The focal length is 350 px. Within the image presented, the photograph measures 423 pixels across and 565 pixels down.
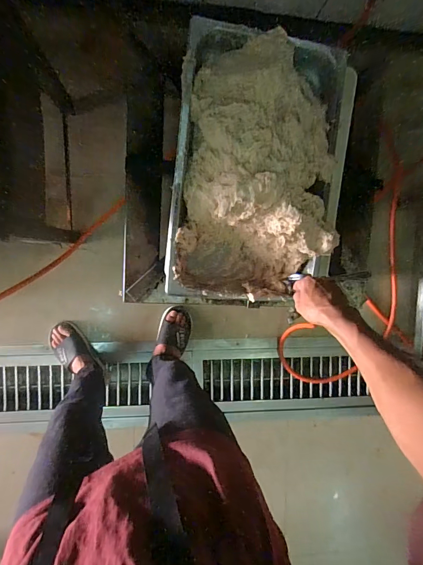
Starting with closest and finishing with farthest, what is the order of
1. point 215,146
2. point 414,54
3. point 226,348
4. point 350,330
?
1. point 350,330
2. point 215,146
3. point 414,54
4. point 226,348

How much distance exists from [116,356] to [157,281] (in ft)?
2.409

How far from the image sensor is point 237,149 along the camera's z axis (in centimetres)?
65.4

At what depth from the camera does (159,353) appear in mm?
1341

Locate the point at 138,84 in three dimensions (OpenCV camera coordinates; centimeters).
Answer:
(-15.5, -41.8, 75.0)

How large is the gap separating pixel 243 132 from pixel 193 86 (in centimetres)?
14.7

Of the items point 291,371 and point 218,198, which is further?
point 291,371

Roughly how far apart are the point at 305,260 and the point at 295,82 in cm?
35.7

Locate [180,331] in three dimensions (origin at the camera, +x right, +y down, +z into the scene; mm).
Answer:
(-121, 188, 1368)

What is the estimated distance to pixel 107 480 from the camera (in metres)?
0.480

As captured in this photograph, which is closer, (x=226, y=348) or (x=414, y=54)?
(x=414, y=54)

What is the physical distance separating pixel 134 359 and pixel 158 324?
0.172 m

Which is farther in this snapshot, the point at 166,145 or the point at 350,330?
the point at 166,145

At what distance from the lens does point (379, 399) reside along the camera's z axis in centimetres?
44.0

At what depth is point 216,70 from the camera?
2.297 ft

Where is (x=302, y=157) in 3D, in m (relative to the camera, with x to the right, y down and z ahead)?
(0.185, -0.254, 0.723)

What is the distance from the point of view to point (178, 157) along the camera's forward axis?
70.3cm

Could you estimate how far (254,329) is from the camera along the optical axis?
146.4 cm

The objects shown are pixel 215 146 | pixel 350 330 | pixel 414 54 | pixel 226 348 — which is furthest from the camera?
pixel 226 348

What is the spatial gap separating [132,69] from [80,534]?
0.797 metres

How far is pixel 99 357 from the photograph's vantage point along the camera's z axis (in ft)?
4.646

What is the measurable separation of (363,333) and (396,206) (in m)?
0.480

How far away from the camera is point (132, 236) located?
82.0 centimetres
